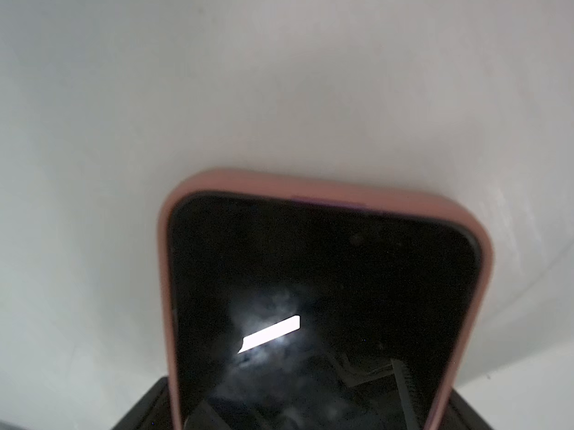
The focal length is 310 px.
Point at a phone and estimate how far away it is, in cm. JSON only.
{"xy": [316, 420], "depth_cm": 8.9}
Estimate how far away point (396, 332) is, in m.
0.08
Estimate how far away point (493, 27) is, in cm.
6.1
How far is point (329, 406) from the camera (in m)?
0.09
